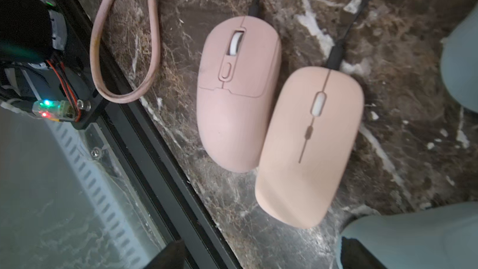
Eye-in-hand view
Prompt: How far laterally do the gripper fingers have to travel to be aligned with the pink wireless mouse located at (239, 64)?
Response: Roughly 1.7 cm left.

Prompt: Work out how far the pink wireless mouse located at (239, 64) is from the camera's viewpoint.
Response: About 13.1 cm.

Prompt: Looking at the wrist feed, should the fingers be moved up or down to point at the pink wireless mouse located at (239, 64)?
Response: Looks like up.

